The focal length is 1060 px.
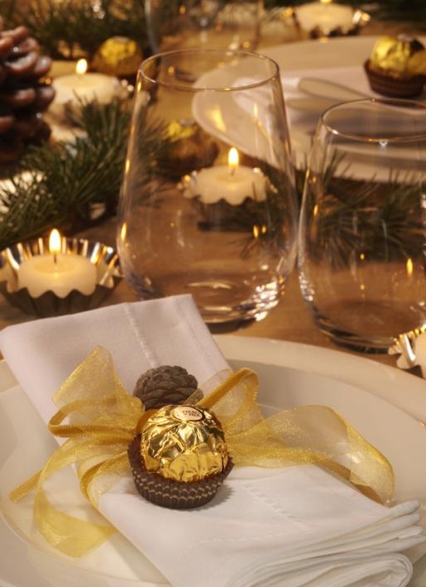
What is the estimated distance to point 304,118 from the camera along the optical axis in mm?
876

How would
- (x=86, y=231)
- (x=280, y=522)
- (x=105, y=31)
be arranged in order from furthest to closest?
(x=105, y=31) → (x=86, y=231) → (x=280, y=522)

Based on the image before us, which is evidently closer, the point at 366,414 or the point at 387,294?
the point at 366,414

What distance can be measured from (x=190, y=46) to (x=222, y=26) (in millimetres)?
38

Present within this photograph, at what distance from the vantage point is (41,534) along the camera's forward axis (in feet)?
1.45

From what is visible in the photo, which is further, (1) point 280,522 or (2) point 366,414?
(2) point 366,414

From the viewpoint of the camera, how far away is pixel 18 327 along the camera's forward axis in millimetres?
532

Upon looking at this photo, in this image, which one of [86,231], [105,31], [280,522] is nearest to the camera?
[280,522]

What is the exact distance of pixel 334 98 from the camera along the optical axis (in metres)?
0.87

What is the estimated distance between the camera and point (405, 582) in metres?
0.41

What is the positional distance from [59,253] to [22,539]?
1.04 feet

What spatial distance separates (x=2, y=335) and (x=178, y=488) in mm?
146

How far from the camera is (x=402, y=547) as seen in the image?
415mm

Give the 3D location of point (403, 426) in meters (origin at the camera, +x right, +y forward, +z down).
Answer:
(0.09, 0.52, 0.06)

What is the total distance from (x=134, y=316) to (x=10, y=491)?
0.40ft

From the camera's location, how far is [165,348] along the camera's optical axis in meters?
0.55

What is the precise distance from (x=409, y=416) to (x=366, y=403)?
25 mm

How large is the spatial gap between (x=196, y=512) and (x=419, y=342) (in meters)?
0.24

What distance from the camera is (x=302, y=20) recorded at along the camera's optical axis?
1225mm

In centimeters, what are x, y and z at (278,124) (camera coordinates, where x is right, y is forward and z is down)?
(4, 59, -9)

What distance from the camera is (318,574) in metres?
0.40

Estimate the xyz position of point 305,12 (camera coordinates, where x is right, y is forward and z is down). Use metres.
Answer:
(0.11, 1.23, -0.32)

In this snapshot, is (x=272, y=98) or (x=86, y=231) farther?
(x=86, y=231)
